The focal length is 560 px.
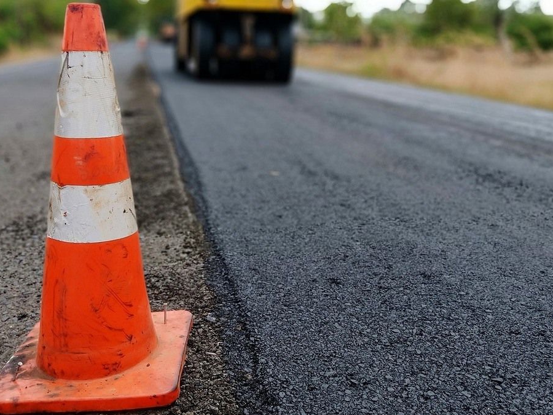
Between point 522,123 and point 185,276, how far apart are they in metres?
5.74

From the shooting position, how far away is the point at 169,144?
5.23 meters

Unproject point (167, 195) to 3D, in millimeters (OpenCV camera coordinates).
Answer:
(-696, -78, 3579)

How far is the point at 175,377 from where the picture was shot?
5.32 ft

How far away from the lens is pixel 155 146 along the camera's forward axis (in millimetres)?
5198

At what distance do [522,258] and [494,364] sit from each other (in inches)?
37.3

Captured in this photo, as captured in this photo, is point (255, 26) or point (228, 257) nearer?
point (228, 257)

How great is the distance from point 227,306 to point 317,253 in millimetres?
645

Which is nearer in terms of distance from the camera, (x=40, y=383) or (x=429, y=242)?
(x=40, y=383)

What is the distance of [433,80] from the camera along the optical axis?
1546 centimetres

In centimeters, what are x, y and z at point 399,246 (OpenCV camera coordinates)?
(58, 19, 265)

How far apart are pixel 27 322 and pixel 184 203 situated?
4.81ft

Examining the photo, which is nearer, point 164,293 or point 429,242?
point 164,293

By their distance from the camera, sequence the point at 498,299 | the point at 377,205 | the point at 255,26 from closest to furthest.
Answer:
the point at 498,299 → the point at 377,205 → the point at 255,26

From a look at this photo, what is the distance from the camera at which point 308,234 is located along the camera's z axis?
111 inches

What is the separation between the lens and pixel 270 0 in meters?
11.7

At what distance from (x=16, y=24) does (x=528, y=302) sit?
42.9m

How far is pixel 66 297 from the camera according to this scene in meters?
1.67

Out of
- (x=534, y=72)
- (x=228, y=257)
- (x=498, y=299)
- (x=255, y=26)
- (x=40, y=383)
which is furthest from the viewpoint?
(x=534, y=72)

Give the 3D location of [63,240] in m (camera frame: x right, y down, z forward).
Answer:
(-0.63, 0.10, 1.66)

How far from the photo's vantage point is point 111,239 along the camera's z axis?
1.68 meters

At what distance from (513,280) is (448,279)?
0.86 ft

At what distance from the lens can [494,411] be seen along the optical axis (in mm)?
1502
